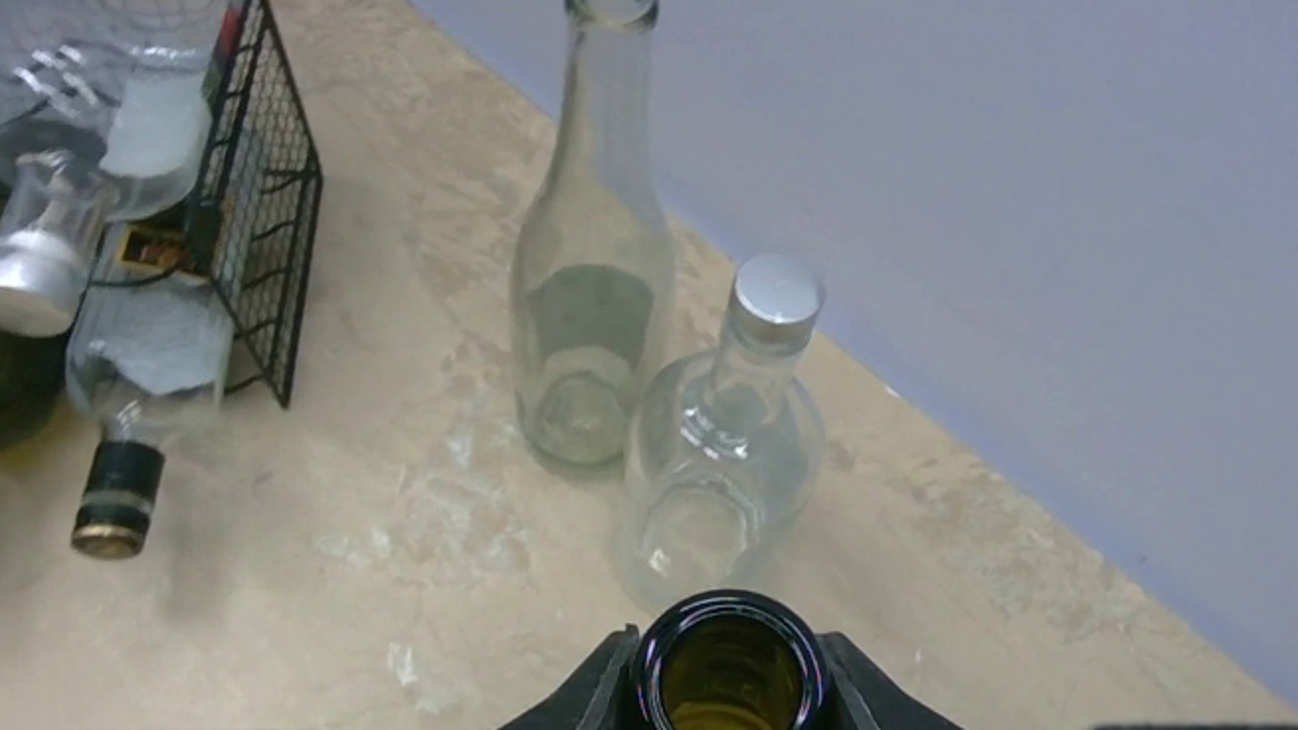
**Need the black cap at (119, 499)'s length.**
56 mm

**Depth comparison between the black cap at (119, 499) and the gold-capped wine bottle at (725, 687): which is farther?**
the black cap

